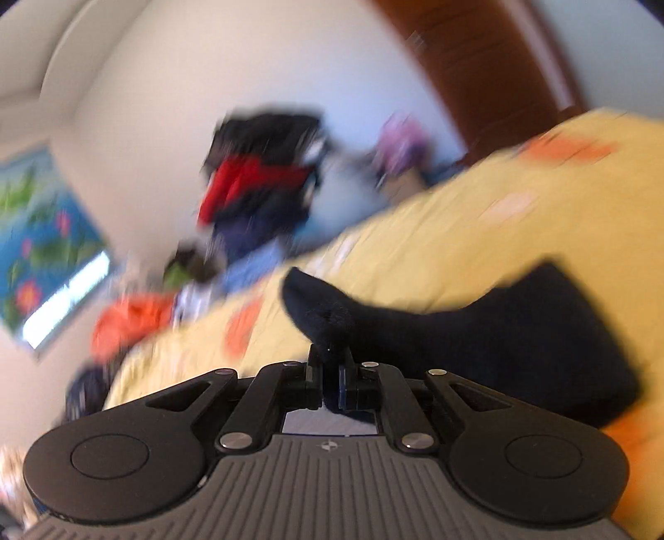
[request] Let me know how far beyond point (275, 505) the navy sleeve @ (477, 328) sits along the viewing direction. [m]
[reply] approx. 0.15 m
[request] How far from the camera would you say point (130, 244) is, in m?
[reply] approx. 2.34 m
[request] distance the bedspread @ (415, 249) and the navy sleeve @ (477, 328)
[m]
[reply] approx. 0.18 m
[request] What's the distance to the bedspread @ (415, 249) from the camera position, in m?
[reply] approx. 0.36 m
